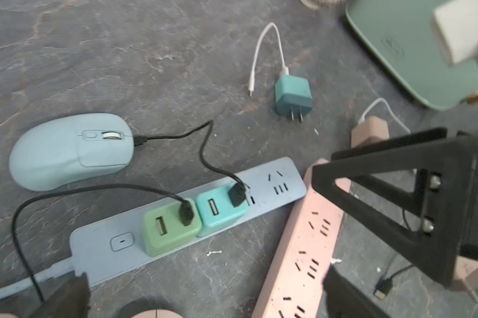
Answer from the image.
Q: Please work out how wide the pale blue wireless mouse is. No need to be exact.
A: I'd put it at 56 mm.
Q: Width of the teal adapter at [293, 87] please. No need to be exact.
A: About 47 mm, judging by the image.
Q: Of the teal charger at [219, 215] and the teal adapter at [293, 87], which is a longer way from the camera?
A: The teal adapter is further away.
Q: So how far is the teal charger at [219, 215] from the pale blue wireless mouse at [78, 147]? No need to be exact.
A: About 137 mm.
